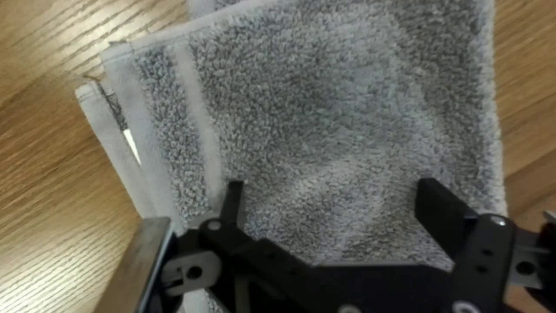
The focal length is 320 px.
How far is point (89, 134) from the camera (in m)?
0.171
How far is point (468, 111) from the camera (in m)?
0.158
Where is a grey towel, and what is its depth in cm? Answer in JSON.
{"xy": [317, 99], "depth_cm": 15.8}
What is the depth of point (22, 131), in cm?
16.9
